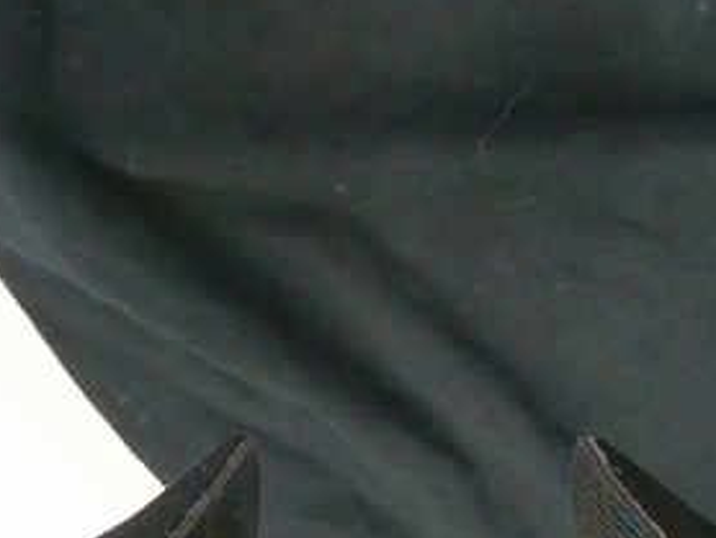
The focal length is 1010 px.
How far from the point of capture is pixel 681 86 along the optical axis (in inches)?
8.06

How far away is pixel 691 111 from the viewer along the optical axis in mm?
207

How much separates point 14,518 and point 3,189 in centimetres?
9.1

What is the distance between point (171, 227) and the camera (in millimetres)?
215

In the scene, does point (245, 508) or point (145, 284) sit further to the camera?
point (145, 284)

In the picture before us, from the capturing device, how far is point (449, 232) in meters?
0.22

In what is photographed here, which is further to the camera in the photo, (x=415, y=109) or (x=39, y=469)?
(x=39, y=469)

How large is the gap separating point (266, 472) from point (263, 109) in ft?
0.28

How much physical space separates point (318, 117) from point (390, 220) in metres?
0.03

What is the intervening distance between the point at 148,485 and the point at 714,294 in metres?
0.14

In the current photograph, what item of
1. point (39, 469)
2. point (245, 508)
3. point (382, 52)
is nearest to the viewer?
point (245, 508)

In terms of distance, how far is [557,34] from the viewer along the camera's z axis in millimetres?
202

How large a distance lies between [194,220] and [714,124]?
11.0 cm

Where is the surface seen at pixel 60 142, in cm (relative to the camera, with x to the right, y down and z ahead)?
(-5.8, -2.5, 20.7)

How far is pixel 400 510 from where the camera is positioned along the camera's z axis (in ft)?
0.79

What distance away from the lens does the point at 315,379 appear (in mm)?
225

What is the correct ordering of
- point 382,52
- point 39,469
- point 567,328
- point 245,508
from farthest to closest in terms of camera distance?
point 39,469 > point 567,328 > point 382,52 > point 245,508

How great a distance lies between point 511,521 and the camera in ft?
0.79

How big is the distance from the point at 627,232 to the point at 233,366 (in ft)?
0.30

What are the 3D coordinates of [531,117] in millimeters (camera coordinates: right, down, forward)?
(36, -31, 208)

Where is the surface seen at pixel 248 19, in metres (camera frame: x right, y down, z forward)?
(-0.021, -0.048, 0.203)

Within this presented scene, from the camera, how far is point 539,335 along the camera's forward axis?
225 mm

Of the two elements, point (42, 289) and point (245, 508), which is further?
point (42, 289)
